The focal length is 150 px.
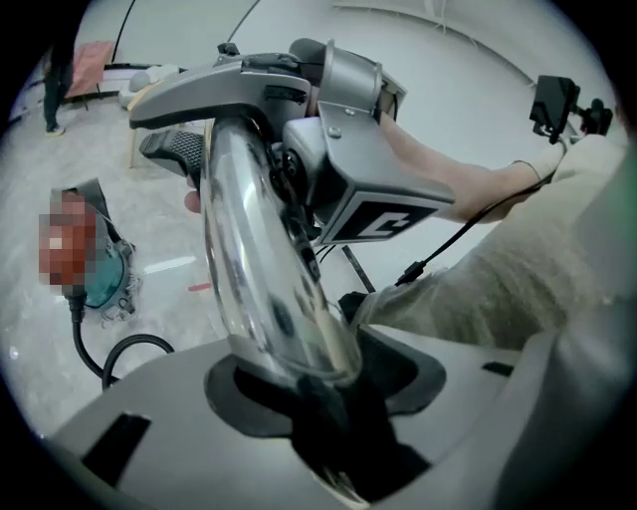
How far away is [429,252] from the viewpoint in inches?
45.63

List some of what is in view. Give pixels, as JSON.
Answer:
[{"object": "curved handle tube", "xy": [264, 268]}]

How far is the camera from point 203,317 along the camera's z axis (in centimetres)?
60.9

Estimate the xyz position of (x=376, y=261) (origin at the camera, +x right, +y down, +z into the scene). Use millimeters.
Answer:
(569, 72, 1489)

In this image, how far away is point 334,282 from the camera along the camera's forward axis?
53.46 inches

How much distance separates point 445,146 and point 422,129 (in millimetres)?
254

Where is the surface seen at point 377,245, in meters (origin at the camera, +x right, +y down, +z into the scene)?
(0.563, -0.089, 1.444)

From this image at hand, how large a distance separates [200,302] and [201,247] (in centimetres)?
33.3

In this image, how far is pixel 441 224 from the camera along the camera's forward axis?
1.056m

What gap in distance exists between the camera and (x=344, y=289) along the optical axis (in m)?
1.396

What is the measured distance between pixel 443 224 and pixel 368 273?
864 millimetres

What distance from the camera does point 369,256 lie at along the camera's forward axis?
4.998ft

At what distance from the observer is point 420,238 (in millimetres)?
1188

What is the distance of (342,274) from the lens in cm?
149.0
